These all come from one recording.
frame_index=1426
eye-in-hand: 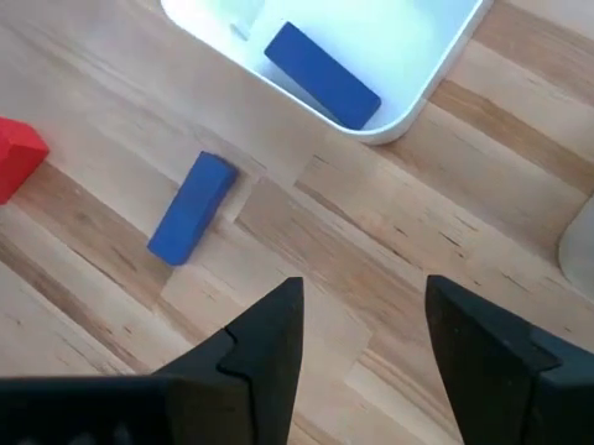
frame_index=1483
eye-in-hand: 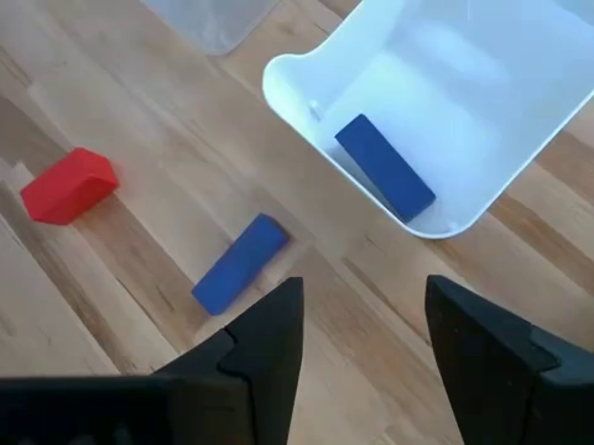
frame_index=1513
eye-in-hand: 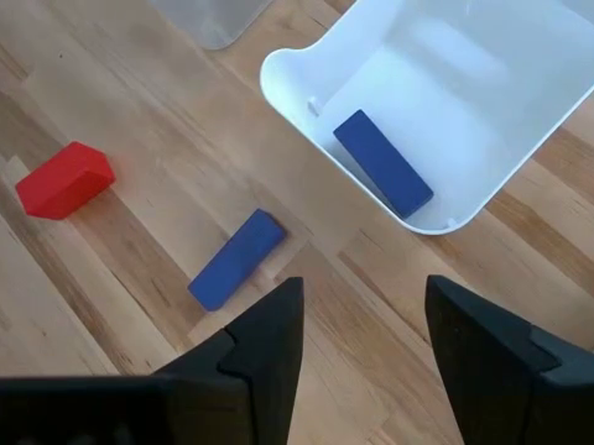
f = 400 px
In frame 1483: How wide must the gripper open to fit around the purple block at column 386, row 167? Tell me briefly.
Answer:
The real-world width of the purple block at column 386, row 167 is close to 1.0 inches.
